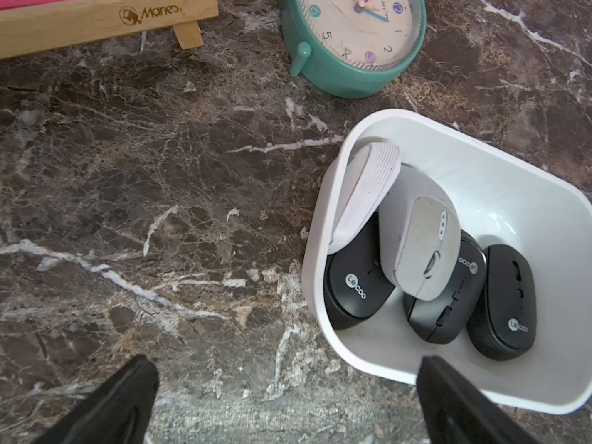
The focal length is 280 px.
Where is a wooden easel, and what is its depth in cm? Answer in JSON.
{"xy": [67, 19], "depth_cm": 15.7}
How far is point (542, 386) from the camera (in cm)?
21.7
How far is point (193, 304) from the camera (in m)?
0.207
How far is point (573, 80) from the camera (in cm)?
34.1
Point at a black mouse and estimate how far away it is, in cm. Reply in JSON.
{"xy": [438, 317], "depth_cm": 22.9}
